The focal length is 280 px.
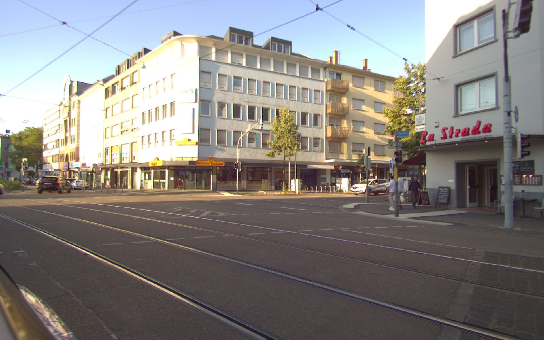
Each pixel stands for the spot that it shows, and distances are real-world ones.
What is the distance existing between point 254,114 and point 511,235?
91.2ft

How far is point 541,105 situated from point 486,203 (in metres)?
5.69

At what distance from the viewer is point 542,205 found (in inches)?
450

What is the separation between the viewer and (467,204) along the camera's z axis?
14635 mm

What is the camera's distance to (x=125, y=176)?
41791 mm

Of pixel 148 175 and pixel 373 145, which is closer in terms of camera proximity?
pixel 148 175

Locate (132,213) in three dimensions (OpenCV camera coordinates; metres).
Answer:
(-5.69, 1.83, 11.86)

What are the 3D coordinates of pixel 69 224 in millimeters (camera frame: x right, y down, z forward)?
(-6302, 1706, 8992)

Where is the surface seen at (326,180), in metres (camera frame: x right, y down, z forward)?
(7.77, 1.40, 37.15)

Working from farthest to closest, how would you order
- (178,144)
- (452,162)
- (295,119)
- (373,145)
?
(373,145), (295,119), (178,144), (452,162)

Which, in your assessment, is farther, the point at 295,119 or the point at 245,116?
the point at 295,119

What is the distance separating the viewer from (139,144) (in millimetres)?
36844

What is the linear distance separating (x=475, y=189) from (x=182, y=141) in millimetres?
25772

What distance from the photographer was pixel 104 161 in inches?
1797

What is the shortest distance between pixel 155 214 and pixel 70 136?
58.3 meters

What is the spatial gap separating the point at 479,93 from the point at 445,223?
7524 millimetres

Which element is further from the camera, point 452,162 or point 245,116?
point 245,116

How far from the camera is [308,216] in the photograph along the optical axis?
11.5 meters

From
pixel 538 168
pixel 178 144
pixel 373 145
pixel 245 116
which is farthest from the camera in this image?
pixel 373 145

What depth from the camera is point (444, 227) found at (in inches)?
386

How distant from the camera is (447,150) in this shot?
15071 millimetres

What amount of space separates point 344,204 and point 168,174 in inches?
829

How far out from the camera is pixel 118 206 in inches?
590
